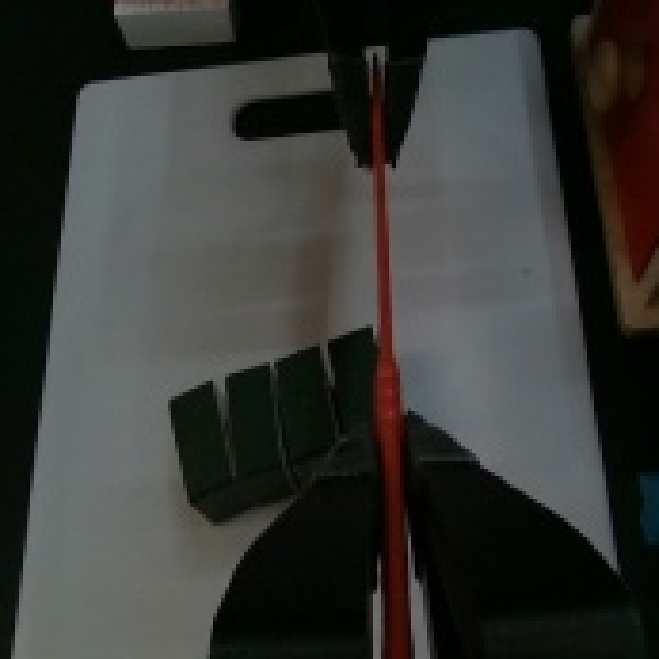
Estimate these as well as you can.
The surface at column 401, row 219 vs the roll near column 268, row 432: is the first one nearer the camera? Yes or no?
no
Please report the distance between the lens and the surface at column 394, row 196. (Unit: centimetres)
34.6 cm
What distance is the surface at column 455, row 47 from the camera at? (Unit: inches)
14.9 in
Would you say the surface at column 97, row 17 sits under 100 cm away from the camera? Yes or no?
yes
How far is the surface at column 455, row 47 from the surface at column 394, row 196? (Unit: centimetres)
9.2 cm
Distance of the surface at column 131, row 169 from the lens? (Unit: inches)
14.9 in
